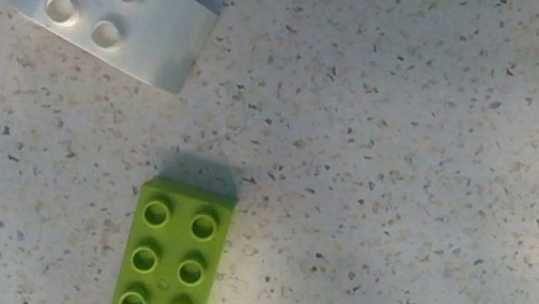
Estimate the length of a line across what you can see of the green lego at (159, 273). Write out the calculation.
Physical size ≈ 3.1 cm
Opposite edges: (122, 264), (210, 287)
Apparent size = √((210 − 122)² + (287 − 264)²) = 91 px
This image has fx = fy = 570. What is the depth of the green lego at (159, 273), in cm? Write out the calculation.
Depth = focal length × physical size ÷ apparent size = 570 × 3.1 ÷ 91 = 19.4 cm
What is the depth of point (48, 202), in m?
0.21
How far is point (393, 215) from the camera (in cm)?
21.3
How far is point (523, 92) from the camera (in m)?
0.21
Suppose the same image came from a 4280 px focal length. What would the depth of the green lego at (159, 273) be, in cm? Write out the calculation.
Depth = focal length × physical size ÷ apparent size = 4280 × 3.1 ÷ 91 = 145.8 cm
